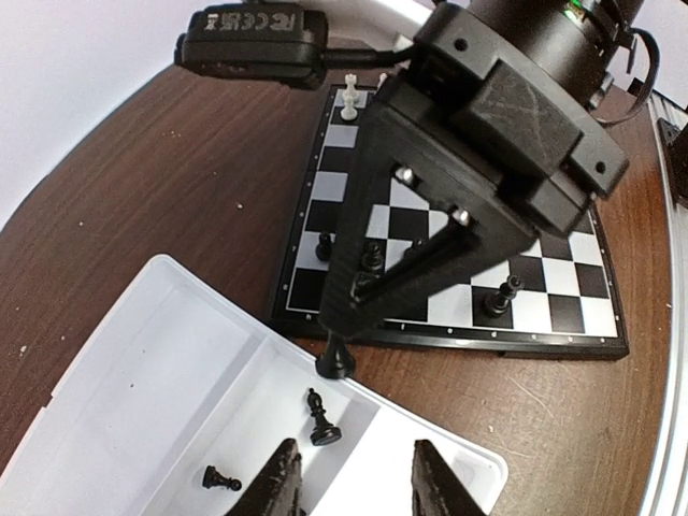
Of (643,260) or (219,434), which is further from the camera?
(643,260)

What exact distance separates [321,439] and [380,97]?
0.184m

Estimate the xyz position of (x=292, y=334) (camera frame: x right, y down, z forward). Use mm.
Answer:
(-42, 45, 242)

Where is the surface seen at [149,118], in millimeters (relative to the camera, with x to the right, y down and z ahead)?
(-252, -186, 373)

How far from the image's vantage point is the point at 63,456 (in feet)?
0.626

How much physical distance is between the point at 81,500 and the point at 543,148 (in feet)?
1.092

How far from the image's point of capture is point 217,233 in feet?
0.953

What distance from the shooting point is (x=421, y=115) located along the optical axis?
9.3 cm

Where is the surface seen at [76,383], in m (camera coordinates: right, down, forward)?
(-0.196, 0.080, 0.196)

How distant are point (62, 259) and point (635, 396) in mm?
532

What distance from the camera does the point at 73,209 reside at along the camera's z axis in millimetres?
307

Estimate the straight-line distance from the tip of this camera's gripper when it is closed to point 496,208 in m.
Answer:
0.081

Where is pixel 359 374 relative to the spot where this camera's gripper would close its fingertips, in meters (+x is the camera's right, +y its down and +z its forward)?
(0.003, 0.018, 0.144)

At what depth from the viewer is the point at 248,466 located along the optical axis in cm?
20.2

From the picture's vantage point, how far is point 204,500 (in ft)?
0.619

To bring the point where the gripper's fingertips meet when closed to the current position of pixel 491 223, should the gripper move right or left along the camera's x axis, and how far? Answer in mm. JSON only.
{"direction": "right", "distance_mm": 39}

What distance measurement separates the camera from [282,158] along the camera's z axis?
1.090 ft

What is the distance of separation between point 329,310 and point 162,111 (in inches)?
15.72

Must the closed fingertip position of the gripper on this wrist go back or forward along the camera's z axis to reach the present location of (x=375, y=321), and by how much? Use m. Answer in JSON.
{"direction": "forward", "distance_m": 0.035}

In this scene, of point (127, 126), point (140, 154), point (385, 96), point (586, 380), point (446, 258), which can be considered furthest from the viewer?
point (127, 126)

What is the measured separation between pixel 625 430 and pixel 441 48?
29.6cm

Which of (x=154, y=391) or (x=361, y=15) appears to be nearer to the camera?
(x=361, y=15)

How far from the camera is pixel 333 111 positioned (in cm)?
34.3

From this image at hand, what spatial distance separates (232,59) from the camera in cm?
9.9

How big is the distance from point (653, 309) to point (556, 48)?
0.299m

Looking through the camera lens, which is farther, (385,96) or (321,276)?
(321,276)

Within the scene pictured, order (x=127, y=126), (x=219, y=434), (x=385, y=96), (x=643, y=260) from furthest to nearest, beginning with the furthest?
(x=127, y=126)
(x=643, y=260)
(x=219, y=434)
(x=385, y=96)
